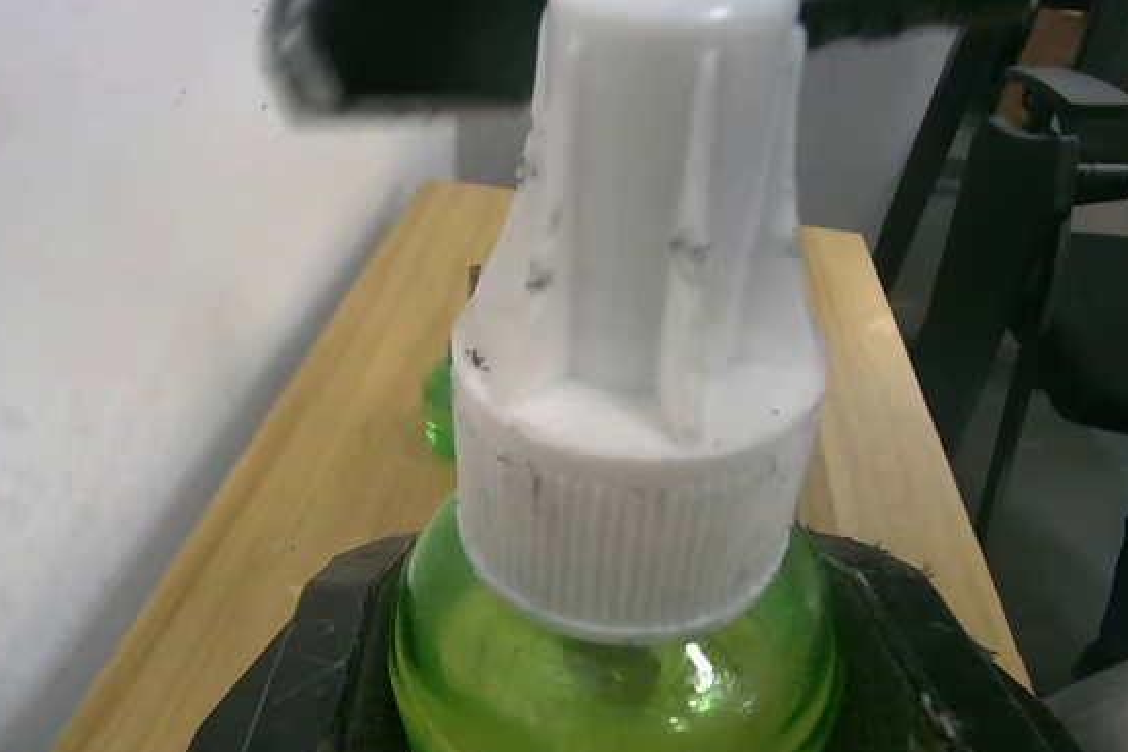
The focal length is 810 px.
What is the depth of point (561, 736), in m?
0.064
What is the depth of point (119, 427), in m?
0.263
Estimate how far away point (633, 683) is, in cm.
6.3
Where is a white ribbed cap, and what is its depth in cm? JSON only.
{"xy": [641, 365], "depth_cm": 5.5}
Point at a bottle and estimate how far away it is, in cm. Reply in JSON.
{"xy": [615, 666], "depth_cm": 6.2}
